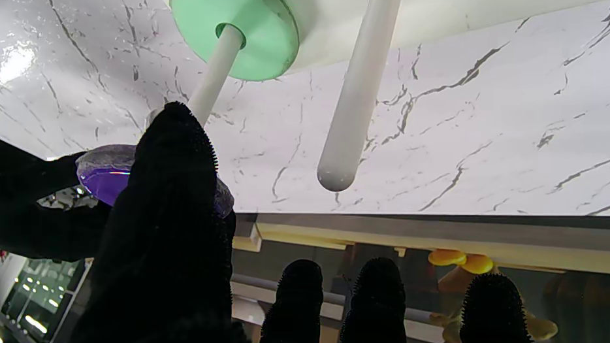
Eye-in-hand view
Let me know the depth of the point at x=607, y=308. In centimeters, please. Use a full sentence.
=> The camera sees the point at x=607, y=308 at a depth of 46.3 centimeters.
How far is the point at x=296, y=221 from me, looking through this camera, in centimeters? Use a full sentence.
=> The point at x=296, y=221 appears at a camera distance of 77.4 centimeters.
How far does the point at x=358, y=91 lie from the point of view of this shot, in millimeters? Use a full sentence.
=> Looking through the camera, the point at x=358, y=91 is about 98 millimeters away.
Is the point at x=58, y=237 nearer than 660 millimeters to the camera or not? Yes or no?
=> Yes
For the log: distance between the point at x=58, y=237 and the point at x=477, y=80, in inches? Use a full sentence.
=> The point at x=58, y=237 and the point at x=477, y=80 are 12.5 inches apart.
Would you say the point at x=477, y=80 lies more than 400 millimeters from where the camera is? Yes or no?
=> No
